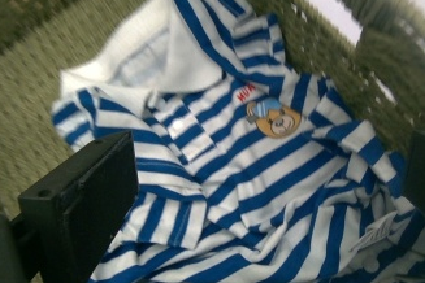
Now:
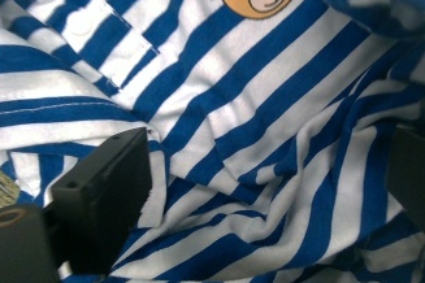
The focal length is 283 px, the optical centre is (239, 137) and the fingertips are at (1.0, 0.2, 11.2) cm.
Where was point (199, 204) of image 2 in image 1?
[221, 242]
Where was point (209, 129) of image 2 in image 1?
[236, 194]
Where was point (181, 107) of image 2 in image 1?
[222, 179]
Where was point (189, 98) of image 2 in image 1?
[228, 174]
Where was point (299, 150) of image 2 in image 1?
[286, 213]
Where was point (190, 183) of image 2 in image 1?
[218, 227]
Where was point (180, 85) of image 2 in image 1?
[224, 166]
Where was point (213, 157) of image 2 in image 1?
[235, 212]
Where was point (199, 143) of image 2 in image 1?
[228, 202]
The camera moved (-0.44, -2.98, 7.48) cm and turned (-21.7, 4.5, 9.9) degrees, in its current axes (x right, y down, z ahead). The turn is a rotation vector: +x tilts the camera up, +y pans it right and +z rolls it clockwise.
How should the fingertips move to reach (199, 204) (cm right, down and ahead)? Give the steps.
Same point in image 1: (221, 242)
Lens distortion: small
Without the rotation = (221, 242) rotated by (21.7, -4.5, -9.9) degrees = (209, 134)
Shift in y = 134 - 204 = -70 px
Pixels from centre = 134 - 137 = -3 px
Depth = (focal length * move down - pixels from centre * move ahead) / shift = (283 * (-2.98) - (-3) * 7.48) / (-70) = (-843.34 - (-22.44)) / (-70) = -820.9 / (-70) = 11.7 cm
Right of the camera = (x - centre x) * depth / focal length = (199 - 239) * 11.7 / 283 = -1.7 cm
Down from the camera = (y - centre y) * depth / focal length = (204 - 137) * 11.7 / 283 = 2.8 cm
Offset = (right, down, depth) - fingertips = (-1.7, 2.8, 11.7) - (1.0, 0.2, 11.2) = (-2.7, 2.6, 0.5) cm
Is that point where the fingertips would close? no
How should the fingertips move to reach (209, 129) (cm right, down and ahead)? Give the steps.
Same point in image 1: (236, 194)
Lens distortion: small
Without the rotation = (236, 194) rotated by (21.7, -4.5, -9.9) degrees = (214, 88)
Shift in y = 88 - 129 = -41 px
Pixels from centre = 88 - 137 = -49 px
Depth = (focal length * move down - pixels from centre * move ahead) / shift = (283 * (-2.98) - (-49) * 7.48) / (-41) = (-843.34 - (-366.52)) / (-41) = -476.82 / (-41) = 11.6 cm
Right of the camera = (x - centre x) * depth / focal length = (209 - 239) * 11.6 / 283 = -1.2 cm
Down from the camera = (y - centre y) * depth / focal length = (129 - 137) * 11.6 / 283 = -0.3 cm
Offset = (right, down, depth) - fingertips = (-1.2, -0.3, 11.6) - (1.0, 0.2, 11.2) = (-2.2, -0.5, 0.4) cm
Is that point where the fingertips would close? maybe
